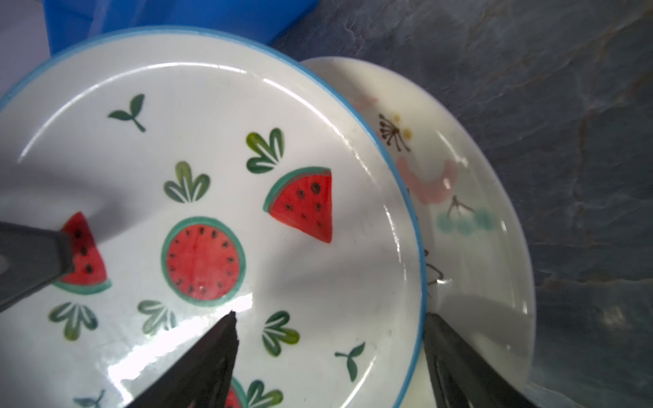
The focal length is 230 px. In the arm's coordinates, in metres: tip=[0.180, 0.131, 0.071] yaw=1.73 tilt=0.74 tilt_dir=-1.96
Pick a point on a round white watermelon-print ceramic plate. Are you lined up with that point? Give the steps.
Round white watermelon-print ceramic plate: pixel (212, 177)
Going straight down, the gripper lands at: (344, 312)
Gap right in the image ≈ -0.057 m
Gap up in the image ≈ 0.058 m
Image right, in the arm's axes = (cos(yaw), sin(yaw)) = (cos(1.73), sin(1.73)) = (-0.159, 0.987)
Image up, in the arm's axes = (-sin(yaw), cos(yaw)) = (-0.987, -0.159)
Move = gap right * image right + gap up * image up = -0.057 * (-0.159, 0.987) + 0.058 * (-0.987, -0.159) = (-0.048, -0.065) m
New position = tip + move = (0.180, 0.131) + (-0.048, -0.065) = (0.132, 0.066) m
Distance to move = sqrt((-0.048)^2 + (-0.065)^2) = 0.081 m
Lined up (within 0.02 m)? 0.081 >= 0.02, so no
